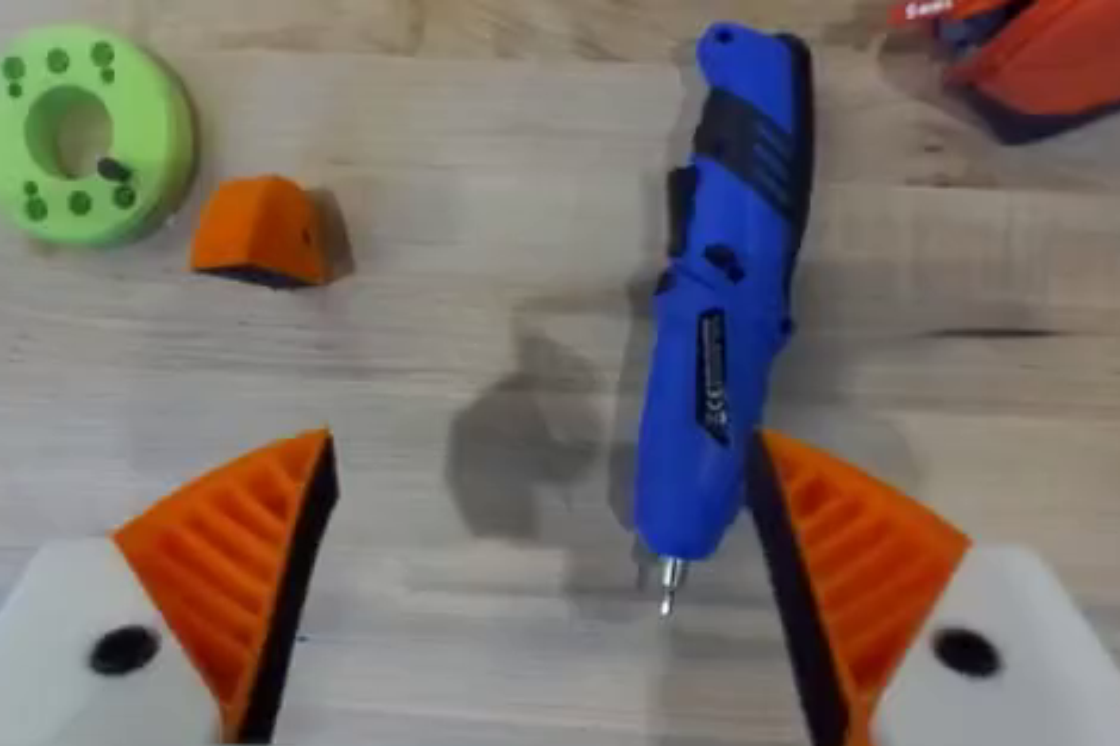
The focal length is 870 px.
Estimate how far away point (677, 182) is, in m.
0.338
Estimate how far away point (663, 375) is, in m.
0.331
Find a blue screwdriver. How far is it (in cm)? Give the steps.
Location: (739, 191)
Opposite edges: (657, 314), (789, 329)
Apparent size = √((789 − 657)² + (329 − 314)²) = 133 px
Physical size ≈ 5.1 cm
Depth = focal length × physical size ÷ apparent size = 870 × 5.1 ÷ 133 = 33.4 cm
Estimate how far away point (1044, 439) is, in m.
0.360
